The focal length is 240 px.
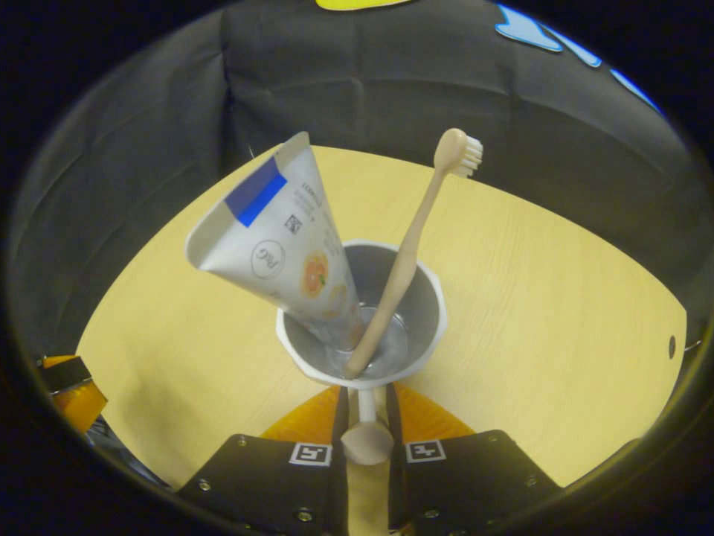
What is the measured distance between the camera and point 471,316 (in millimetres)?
210

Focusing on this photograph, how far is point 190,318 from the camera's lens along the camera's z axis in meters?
0.245

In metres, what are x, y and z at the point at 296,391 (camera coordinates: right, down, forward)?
(-0.056, 0.125, 0.184)

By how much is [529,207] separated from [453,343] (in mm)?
285

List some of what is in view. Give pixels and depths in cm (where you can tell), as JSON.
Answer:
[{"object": "white cup", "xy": [427, 327]}, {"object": "grey toothpaste tube", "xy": [282, 237], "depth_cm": 5.9}, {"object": "beige toothbrush", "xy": [409, 254], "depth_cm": 10.5}]

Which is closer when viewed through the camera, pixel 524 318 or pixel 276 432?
pixel 276 432

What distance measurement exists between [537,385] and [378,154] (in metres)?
0.516

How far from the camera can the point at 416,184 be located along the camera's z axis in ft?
1.151

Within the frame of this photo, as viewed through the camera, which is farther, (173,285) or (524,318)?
(173,285)

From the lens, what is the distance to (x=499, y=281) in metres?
0.229

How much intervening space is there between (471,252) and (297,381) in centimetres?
24.3

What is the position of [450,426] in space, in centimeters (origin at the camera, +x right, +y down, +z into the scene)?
(3.8, 7.4, 7.2)

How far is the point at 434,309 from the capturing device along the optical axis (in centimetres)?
10.6

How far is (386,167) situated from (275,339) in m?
0.360

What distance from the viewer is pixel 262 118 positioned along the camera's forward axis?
52.3 cm

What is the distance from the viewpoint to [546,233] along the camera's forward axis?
262 mm

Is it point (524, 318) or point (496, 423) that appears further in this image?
point (524, 318)

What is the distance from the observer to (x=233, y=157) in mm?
640
